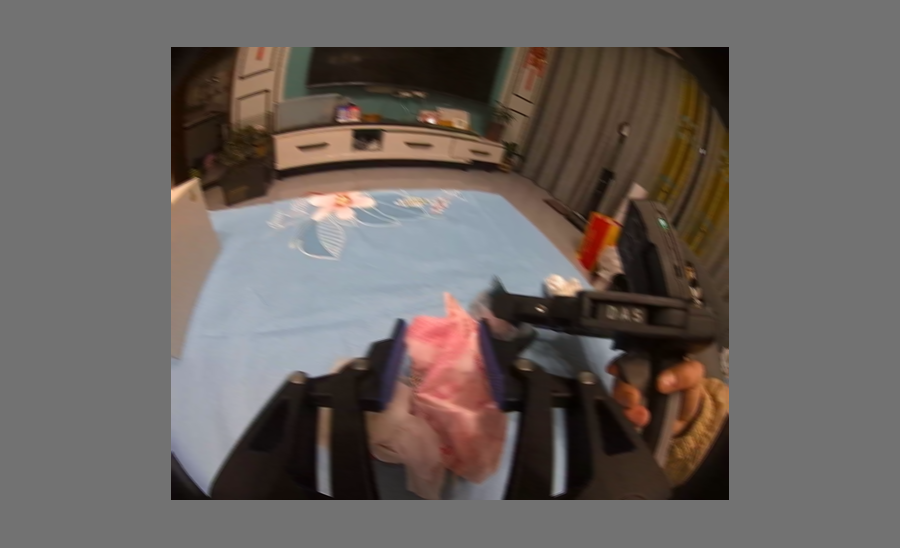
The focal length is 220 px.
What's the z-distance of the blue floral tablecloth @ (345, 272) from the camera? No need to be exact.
Estimated at 21 centimetres.

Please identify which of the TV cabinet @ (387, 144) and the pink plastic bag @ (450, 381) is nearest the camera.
The pink plastic bag, by the look of it.

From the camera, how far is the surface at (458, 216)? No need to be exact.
I'd estimate 35 centimetres.

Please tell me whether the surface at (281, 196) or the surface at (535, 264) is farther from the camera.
It would be the surface at (281, 196).

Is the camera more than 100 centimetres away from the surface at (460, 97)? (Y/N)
Y

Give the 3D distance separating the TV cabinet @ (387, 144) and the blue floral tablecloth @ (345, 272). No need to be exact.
That's roughly 155 centimetres.

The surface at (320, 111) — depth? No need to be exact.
The depth is 102 centimetres.

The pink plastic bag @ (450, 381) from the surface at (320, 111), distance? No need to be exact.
Roughly 173 centimetres.

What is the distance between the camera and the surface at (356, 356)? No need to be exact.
I'd estimate 16 centimetres.

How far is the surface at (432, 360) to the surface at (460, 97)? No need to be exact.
The distance is about 214 centimetres.

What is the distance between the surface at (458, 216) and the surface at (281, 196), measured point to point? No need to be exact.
About 131 centimetres apart.

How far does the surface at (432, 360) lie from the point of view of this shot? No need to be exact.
About 10 centimetres.

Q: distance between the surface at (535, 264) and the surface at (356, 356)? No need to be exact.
It's about 27 centimetres.

